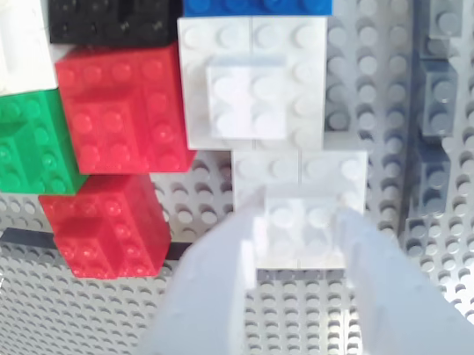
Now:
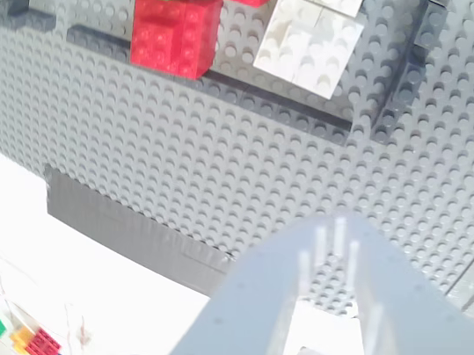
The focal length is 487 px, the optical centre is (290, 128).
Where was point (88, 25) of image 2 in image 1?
[17, 227]
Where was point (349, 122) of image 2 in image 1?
hidden
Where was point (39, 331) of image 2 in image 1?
out of view
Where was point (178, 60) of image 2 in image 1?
[125, 262]
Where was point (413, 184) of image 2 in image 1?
[468, 271]
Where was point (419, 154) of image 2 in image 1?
[466, 240]
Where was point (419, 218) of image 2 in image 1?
out of view
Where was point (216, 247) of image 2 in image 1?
out of view
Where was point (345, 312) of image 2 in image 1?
out of view
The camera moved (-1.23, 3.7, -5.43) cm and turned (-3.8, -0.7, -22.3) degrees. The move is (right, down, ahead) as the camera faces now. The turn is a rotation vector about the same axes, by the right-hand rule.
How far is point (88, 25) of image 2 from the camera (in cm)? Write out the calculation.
Same point in image 1: (17, 227)
Lens distortion: too large to triangulate
Depth: about 21.6 cm
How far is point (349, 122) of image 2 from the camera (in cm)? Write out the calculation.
Same point in image 1: hidden, so can't triangulate
Depth: about 20.6 cm
